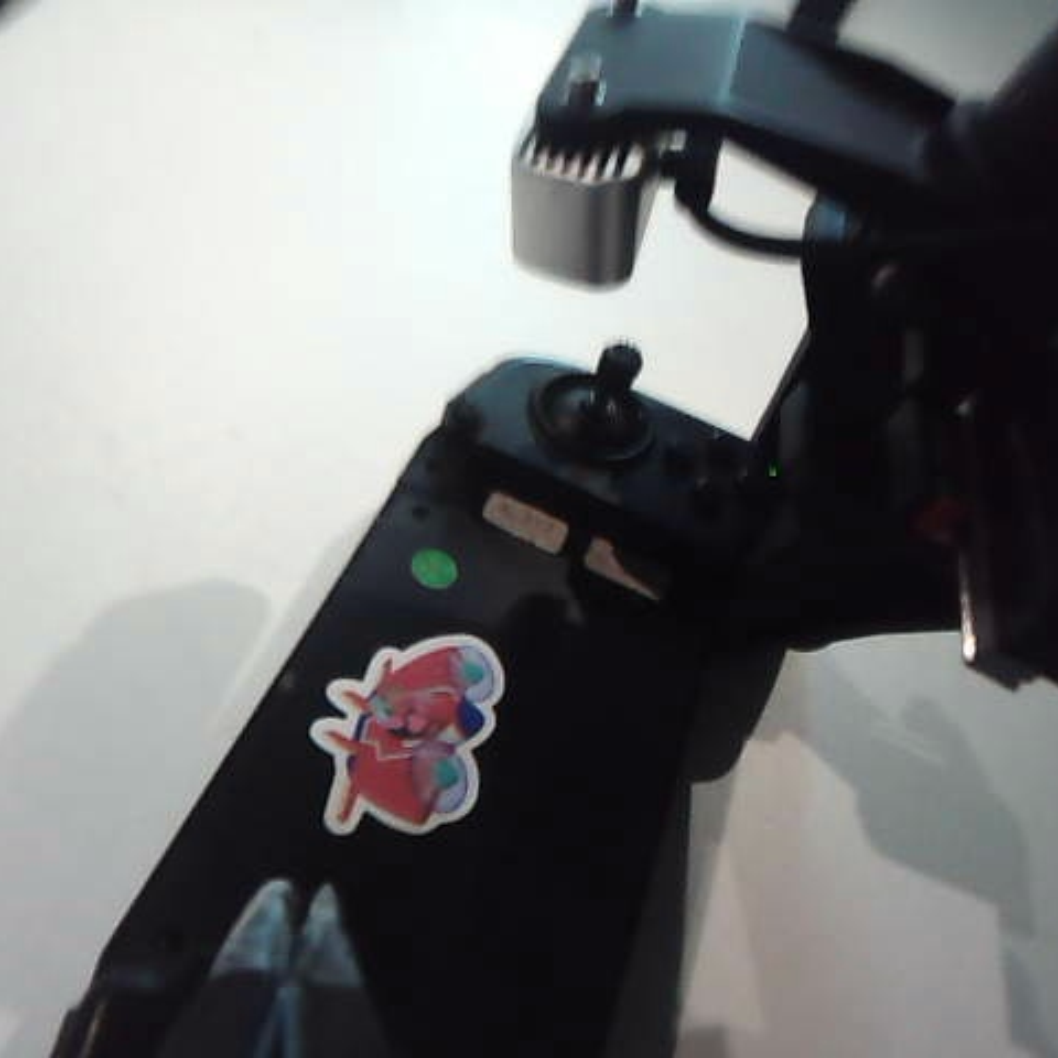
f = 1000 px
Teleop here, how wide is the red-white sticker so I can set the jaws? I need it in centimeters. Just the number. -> 3.5
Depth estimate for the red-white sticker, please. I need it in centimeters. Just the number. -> 19.0
